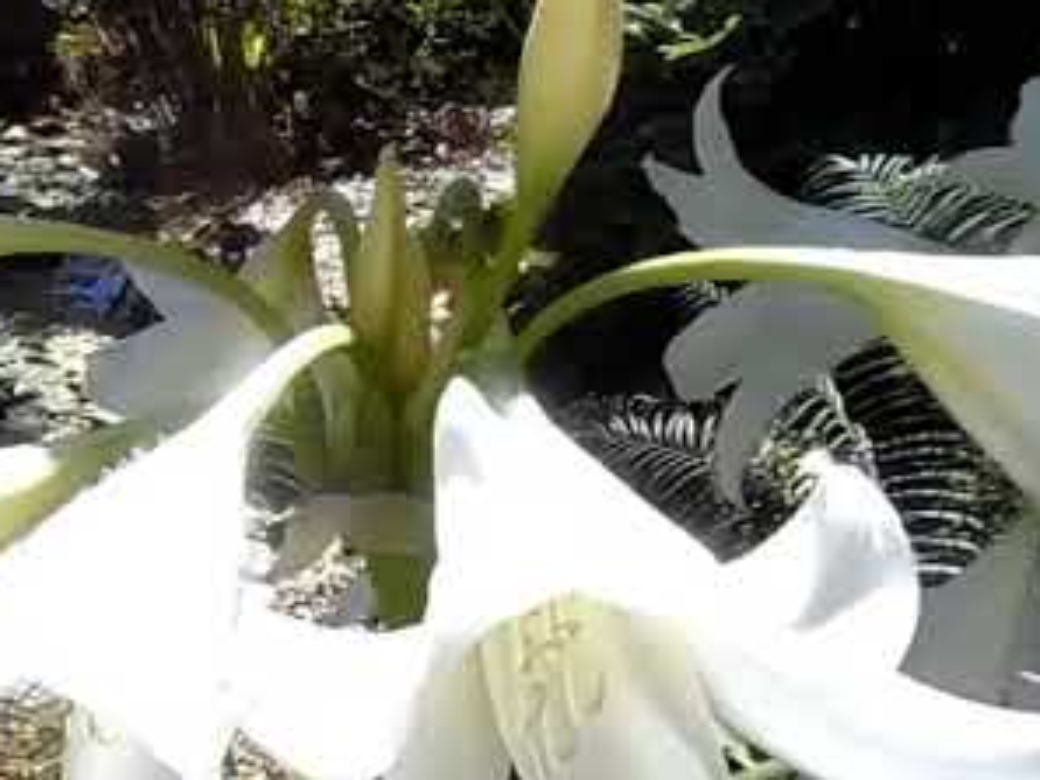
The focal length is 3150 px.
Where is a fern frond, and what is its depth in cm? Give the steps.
Location: (915, 201)
Opposite edges: (810, 173), (1020, 225)
Apparent size = sqrt((1020 - 810)**2 + (225 - 173)**2) = 216 px
Real size ~ 12.0 cm
Depth = focal length * real size / apparent size = 3150 * 12.0 / 216 = 175.0 cm
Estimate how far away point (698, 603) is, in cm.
90.5
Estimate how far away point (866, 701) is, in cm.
89.6
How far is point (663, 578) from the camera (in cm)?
90.3
